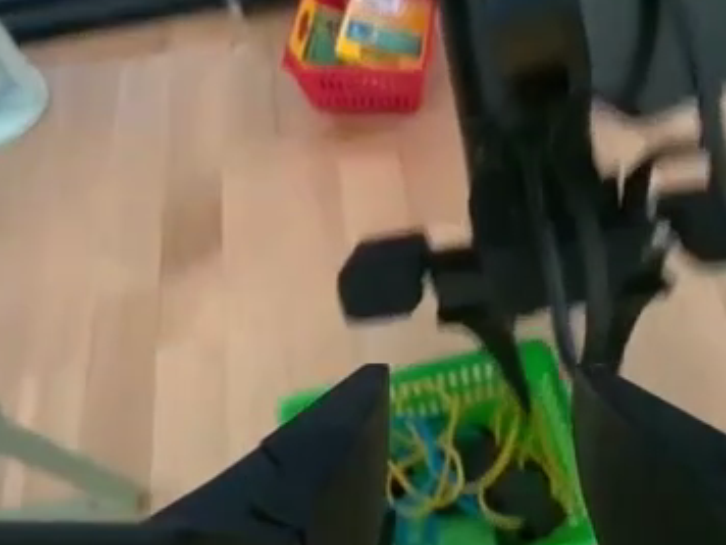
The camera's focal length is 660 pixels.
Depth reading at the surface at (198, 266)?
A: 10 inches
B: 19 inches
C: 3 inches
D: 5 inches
B

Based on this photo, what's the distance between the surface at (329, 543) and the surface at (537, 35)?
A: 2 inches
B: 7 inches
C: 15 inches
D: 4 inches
B

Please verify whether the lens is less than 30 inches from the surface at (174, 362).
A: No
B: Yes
B

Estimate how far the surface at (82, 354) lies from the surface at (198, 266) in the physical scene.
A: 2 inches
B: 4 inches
B

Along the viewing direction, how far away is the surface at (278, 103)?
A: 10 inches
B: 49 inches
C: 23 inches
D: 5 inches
C

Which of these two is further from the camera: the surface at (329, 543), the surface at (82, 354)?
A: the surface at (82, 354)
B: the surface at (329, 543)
A

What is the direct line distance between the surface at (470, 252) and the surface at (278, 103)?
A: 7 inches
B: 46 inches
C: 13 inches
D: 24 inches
C

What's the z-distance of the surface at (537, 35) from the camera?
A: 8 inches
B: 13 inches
A

